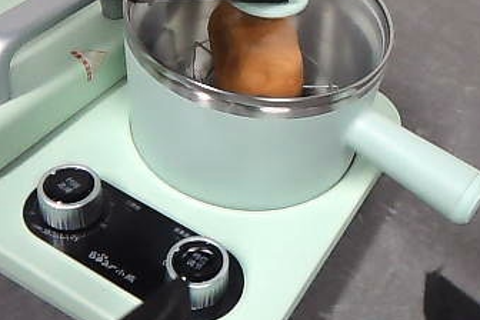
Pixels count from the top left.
Query: If a left-to-right scan line sweeps across the photo, does it pass the gripper before or after the silver handle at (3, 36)?
Result: after
Query: With pixel x increasing to the right, is the silver handle's x-coordinate minus the image centre's x positive or negative?
Result: negative
